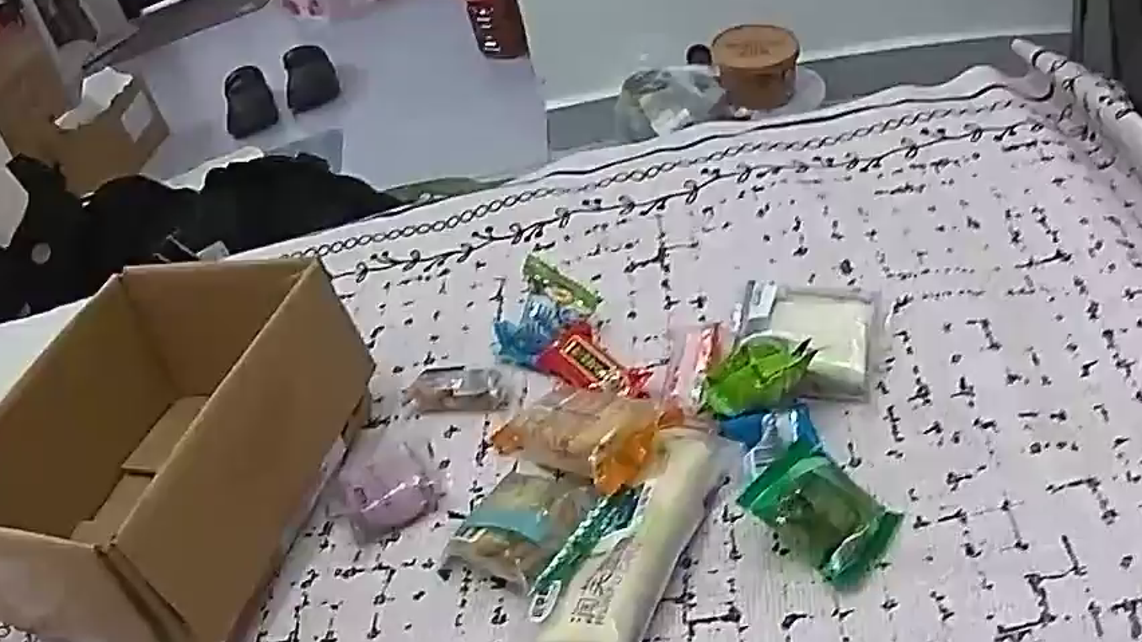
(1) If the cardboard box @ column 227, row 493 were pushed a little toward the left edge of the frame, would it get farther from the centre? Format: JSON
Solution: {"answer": "yes"}
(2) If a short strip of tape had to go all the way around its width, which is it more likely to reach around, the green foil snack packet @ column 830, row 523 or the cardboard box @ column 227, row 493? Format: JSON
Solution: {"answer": "the green foil snack packet"}
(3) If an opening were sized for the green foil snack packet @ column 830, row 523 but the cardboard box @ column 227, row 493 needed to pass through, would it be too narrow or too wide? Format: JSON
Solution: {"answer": "too narrow"}
